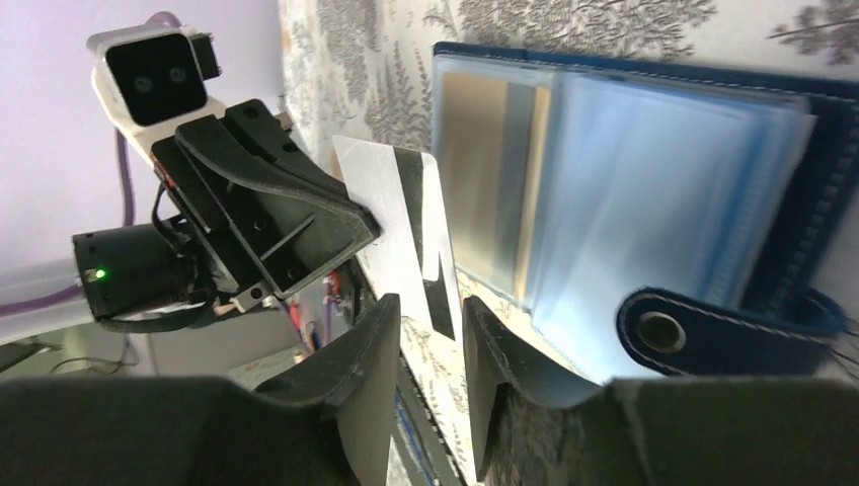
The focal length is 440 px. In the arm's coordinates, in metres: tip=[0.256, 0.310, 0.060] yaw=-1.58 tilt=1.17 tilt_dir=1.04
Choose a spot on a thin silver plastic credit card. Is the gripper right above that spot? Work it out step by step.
Thin silver plastic credit card: at (380, 186)
Spot straight below the gripper: (539, 274)
Error right in the image ≈ -0.032 m
Error up in the image ≈ 0.033 m
Image right, in the arm's axes = (cos(yaw), sin(yaw)) = (cos(-1.58), sin(-1.58)) = (-0.009, -1.000)
Image up, in the arm's axes = (-sin(yaw), cos(yaw)) = (1.000, -0.009)
Move = error right · image right + error up · image up = -0.032 · (-0.009, -1.000) + 0.033 · (1.000, -0.009) = (0.033, 0.032) m
Target = tip + move = (0.256, 0.310) + (0.033, 0.032) = (0.289, 0.342) m
Distance to move = √(0.033² + 0.032²) = 0.046 m
Lined up (within 0.02 m)? 0.046 ≥ 0.02, so no
